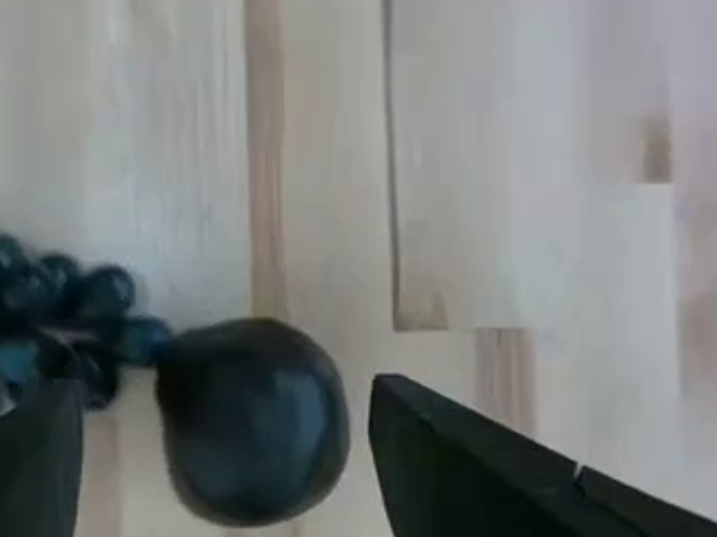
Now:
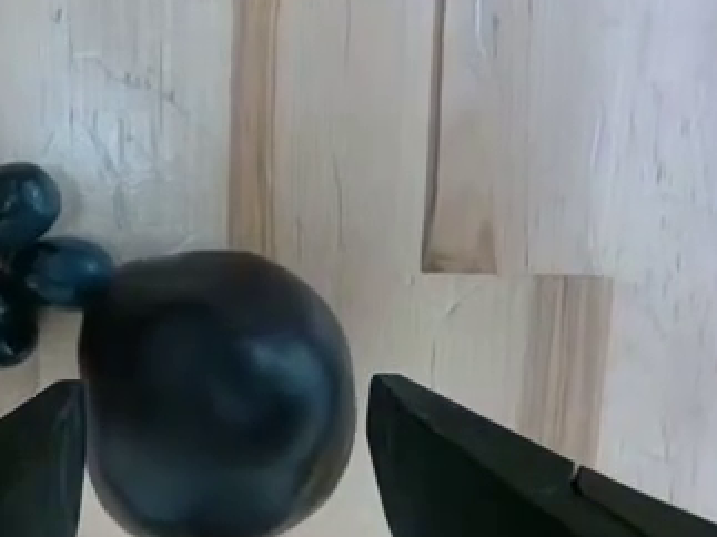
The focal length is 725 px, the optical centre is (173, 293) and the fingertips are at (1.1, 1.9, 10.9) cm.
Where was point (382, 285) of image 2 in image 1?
[367, 341]
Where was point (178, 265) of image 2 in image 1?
[219, 327]
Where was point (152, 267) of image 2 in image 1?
[200, 331]
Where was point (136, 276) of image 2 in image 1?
[189, 337]
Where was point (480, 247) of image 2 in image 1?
[434, 311]
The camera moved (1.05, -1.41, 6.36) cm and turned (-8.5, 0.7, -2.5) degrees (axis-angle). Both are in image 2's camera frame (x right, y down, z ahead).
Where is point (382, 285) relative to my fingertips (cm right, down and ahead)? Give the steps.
Same point in image 1: (367, 341)
Lens distortion: small
Without the rotation = (367, 341) rotated by (8.5, -0.7, 2.5) degrees = (358, 242)
Shift in y = 242 − 285 = -43 px
Pixels from centre = 242 − 293 = -51 px
Depth = (focal length × move down − pixels from centre × move ahead) / shift = (725 × (-1.41) − (-51) × 6.36) / (-43) = (-1022.25 − (-324.36)) / (-43) = -697.89 / (-43) = 16.2 cm
Right of the camera = (x − centre x) × depth / focal length = (382 − 173) × 16.2 / 725 = 4.7 cm
Down from the camera = (y − centre y) × depth / focal length = (285 − 293) × 16.2 / 725 = -0.2 cm
From the fingertips = (right, down, depth) − fingertips = (4.7, -0.2, 16.2) − (1.1, 1.9, 10.9) = (3.6, -2.1, 5.3) cm
Between the fingers? no
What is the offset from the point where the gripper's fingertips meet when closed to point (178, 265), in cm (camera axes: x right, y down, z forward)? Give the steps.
Same point in image 1: (219, 327)
Lens distortion: small
Without the rotation = (219, 327) rotated by (8.5, -0.7, 2.5) degrees = (211, 221)
Shift in y = 221 − 265 = -44 px
Pixels from centre = 221 − 293 = -72 px
Depth = (focal length × move down − pixels from centre × move ahead) / shift = (725 × (-1.41) − (-72) × 6.36) / (-44) = (-1022.25 − (-457.92)) / (-44) = -564.33 / (-44) = 12.8 cm
Right of the camera = (x − centre x) × depth / focal length = (178 − 173) × 12.8 / 725 = 0.1 cm
Down from the camera = (y − centre y) × depth / focal length = (265 − 293) × 12.8 / 725 = -0.5 cm
From the fingertips = (right, down, depth) − fingertips = (0.1, -0.5, 12.8) − (1.1, 1.9, 10.9) = (-1.0, -2.4, 1.9) cm
Between the fingers? no
